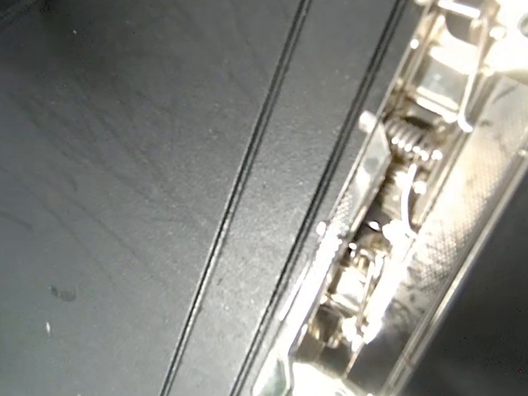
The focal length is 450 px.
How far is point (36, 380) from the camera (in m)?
0.163
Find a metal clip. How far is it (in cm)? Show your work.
Pixel: (445, 188)
Opposite edges: (352, 164), (486, 240)
Apparent span = sqrt((486 - 352)^2 + (240 - 164)^2) = 154 px
Physical span ≈ 3.1 cm
Depth = focal length * physical span / apparent span = 450 * 3.1 / 154 = 9.1 cm
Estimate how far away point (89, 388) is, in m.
0.151
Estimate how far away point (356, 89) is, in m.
0.099
